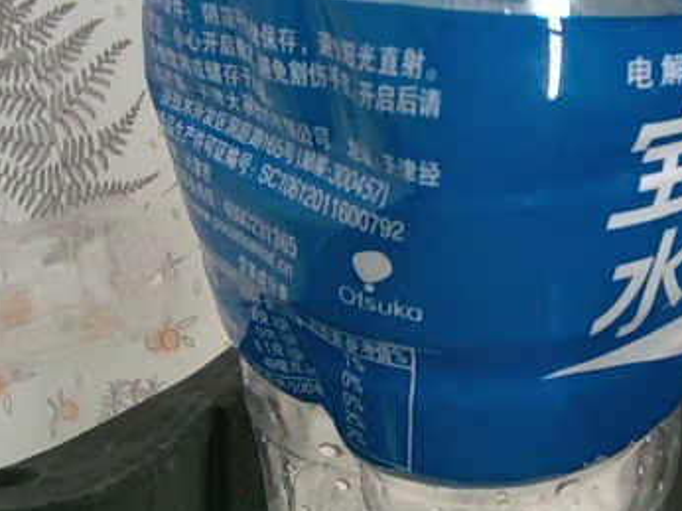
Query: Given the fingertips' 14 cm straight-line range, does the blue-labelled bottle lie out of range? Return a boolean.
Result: False
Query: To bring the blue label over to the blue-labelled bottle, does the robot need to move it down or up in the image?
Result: Up
